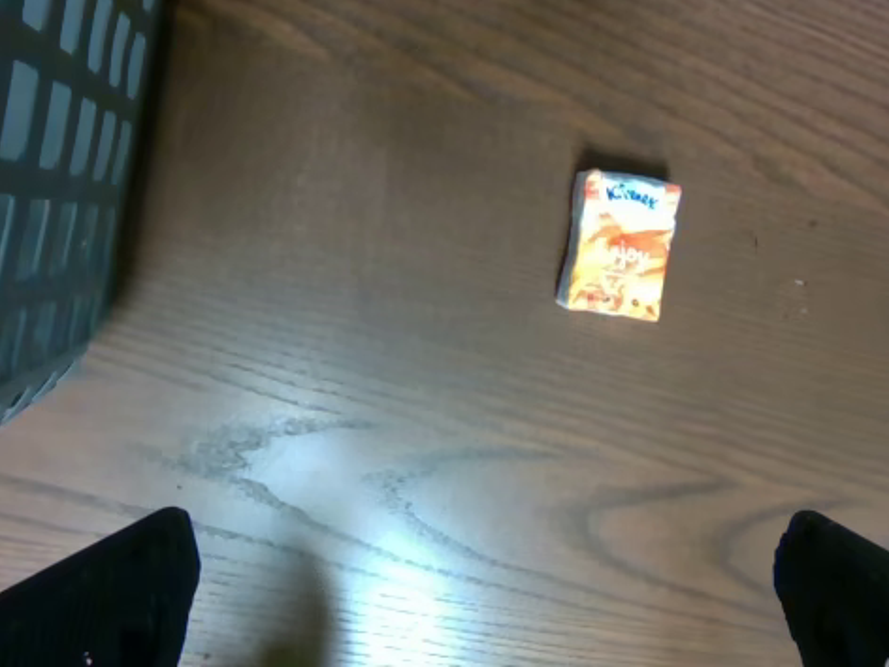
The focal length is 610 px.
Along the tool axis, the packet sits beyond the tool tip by 23 centimeters.
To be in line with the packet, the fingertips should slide 7 centimeters right.
